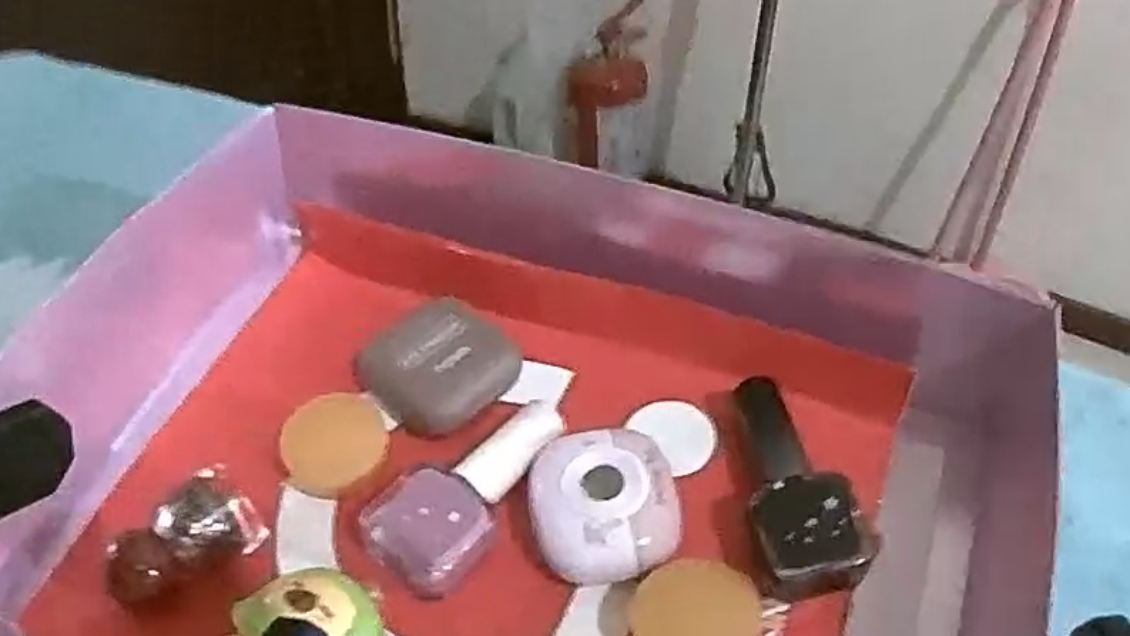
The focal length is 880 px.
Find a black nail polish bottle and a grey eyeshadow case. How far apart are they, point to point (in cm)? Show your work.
Black nail polish bottle: pixel (798, 492), depth ~ 26.8 cm
Grey eyeshadow case: pixel (439, 367), depth ~ 29.4 cm
Offset in the image plane ~ 12.7 cm
Depth offset = 29.4 - 26.8 = 2.6 cm
Straight-line distance = sqrt(offset in the image plane**2 + depth offset**2) = sqrt(12.7**2 + 2.6**2) = 13.0 cm
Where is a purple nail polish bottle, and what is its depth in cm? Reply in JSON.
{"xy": [432, 528], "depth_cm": 25.2}
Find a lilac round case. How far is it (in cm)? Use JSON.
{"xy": [606, 502], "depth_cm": 25.9}
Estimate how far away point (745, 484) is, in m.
0.293
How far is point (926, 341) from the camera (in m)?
0.300
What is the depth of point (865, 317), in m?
0.301
